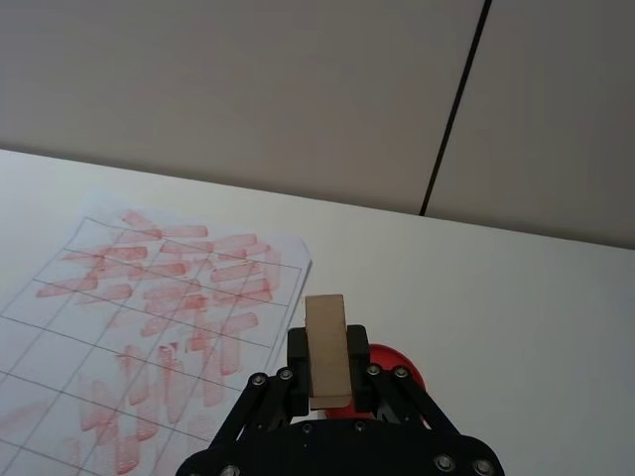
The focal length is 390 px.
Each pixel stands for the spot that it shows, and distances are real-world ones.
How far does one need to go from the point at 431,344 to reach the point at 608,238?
0.213 metres

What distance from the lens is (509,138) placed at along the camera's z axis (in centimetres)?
31.1

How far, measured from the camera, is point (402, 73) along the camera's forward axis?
0.974ft

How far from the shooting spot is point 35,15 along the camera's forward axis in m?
0.333

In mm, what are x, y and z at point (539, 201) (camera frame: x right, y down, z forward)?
(193, -32, 341)

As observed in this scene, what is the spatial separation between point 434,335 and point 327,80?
21.3 cm

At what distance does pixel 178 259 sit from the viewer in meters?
0.305

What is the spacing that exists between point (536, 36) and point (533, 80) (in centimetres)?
3.0

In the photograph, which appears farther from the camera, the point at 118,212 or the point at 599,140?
the point at 118,212

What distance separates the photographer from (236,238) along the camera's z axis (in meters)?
0.320

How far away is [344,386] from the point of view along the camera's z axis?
151 millimetres

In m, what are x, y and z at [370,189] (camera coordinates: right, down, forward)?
(0.048, -0.045, 0.371)

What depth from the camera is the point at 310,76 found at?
0.314 m

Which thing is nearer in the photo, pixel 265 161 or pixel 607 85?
pixel 607 85

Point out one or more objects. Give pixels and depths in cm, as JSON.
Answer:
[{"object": "dish", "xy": [391, 356], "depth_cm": 25.4}, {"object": "stamp", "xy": [325, 348], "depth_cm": 15.8}]

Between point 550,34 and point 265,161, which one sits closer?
point 550,34

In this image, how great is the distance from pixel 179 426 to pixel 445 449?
0.181m

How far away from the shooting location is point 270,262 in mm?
306
